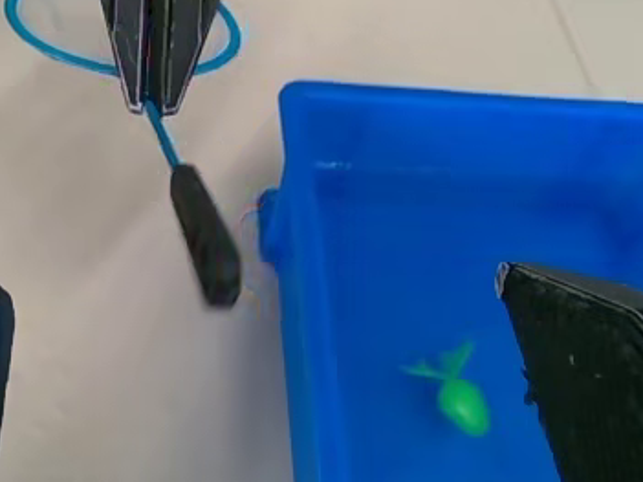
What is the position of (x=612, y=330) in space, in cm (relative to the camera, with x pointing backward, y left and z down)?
(-7.9, -3.0, 0.9)

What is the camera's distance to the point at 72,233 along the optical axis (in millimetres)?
333

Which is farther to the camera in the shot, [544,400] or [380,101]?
[380,101]

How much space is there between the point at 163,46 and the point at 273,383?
18.7cm

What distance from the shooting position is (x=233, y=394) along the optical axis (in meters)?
0.302

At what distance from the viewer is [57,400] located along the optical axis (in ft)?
0.944

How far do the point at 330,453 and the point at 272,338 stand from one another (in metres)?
0.101

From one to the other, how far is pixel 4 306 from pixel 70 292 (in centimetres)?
23.8

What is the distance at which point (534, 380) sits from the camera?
0.097 m

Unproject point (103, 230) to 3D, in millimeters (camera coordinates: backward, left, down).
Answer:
(-337, 105, -5)

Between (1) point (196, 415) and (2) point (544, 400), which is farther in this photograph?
(1) point (196, 415)

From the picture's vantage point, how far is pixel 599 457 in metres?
0.082

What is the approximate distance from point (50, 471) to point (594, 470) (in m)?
0.241

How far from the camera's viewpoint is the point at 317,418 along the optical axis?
0.751 ft

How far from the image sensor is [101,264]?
1.072 feet

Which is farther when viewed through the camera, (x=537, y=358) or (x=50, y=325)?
(x=50, y=325)

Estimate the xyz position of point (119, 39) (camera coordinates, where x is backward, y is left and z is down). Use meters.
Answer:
(-0.149, 0.043, -0.043)

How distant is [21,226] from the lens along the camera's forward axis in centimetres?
33.0

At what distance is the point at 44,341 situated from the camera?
0.301 metres

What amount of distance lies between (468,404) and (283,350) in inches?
3.08

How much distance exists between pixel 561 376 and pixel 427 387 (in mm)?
222
